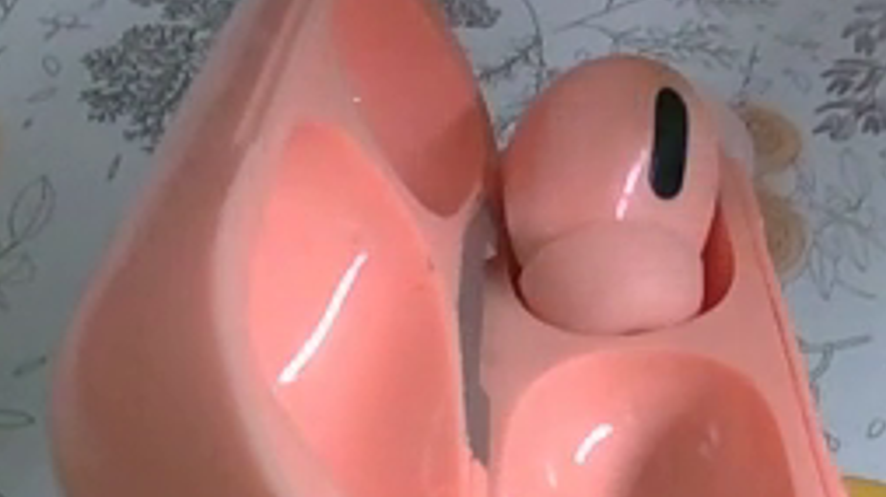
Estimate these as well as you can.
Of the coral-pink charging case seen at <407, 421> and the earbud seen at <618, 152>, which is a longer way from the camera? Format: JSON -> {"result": "earbud"}
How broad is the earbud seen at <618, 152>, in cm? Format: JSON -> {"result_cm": 1.4}
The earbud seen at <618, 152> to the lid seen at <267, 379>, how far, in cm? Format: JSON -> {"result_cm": 3.8}
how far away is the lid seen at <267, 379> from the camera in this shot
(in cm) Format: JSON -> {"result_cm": 5.4}
